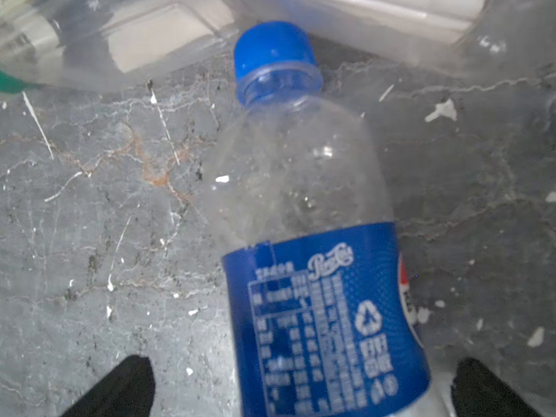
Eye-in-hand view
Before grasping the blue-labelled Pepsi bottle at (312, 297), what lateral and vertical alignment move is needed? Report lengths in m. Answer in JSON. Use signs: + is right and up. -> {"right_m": 0.003, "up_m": 0.029}
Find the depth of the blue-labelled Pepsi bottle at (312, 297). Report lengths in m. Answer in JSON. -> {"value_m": 0.080}
